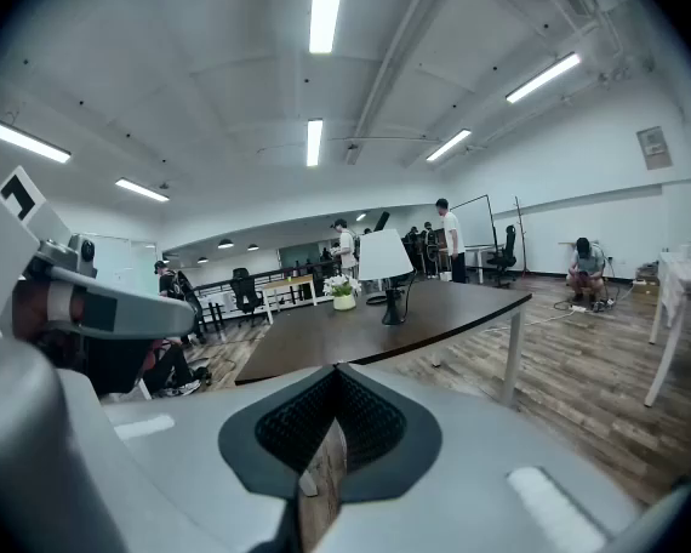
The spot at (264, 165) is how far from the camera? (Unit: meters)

About 3.648 m.

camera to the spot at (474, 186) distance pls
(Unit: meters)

About 3.584 m.

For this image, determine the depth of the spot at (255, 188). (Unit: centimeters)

About 377.6 cm.

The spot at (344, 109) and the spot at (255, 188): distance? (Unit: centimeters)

About 257.9 cm.

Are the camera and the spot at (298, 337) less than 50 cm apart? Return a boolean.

False

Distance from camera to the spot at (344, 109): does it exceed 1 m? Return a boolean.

True

